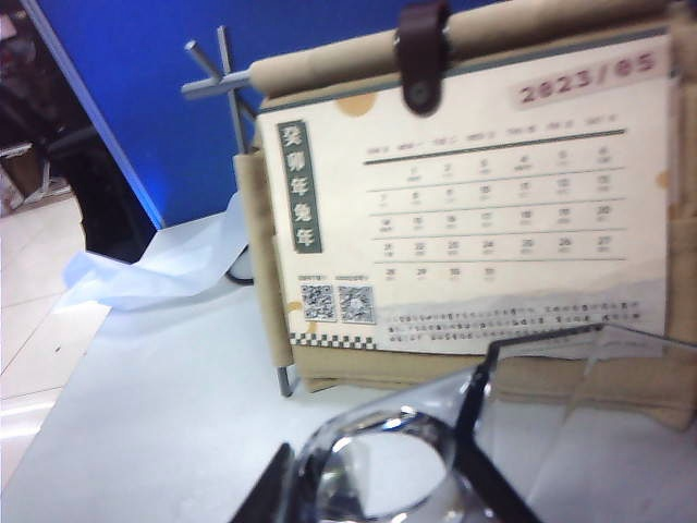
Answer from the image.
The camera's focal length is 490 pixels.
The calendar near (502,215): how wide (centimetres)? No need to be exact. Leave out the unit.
11

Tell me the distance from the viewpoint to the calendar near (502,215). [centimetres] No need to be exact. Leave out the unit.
19

